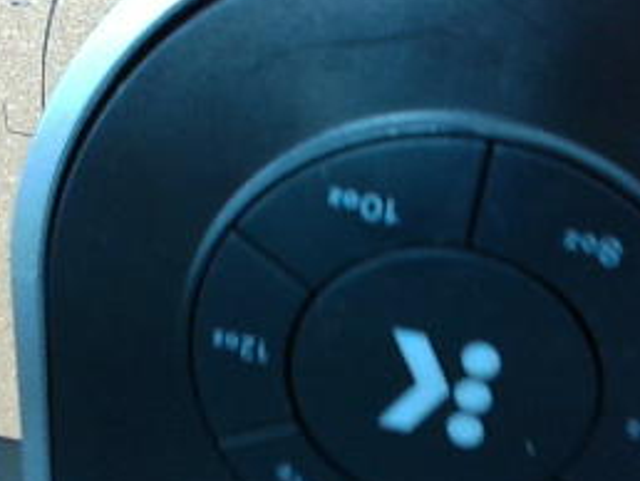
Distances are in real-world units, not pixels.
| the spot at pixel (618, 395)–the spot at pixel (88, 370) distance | 71 millimeters |
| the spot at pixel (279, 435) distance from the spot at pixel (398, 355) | 22 millimeters |
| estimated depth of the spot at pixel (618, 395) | 94 millimeters |
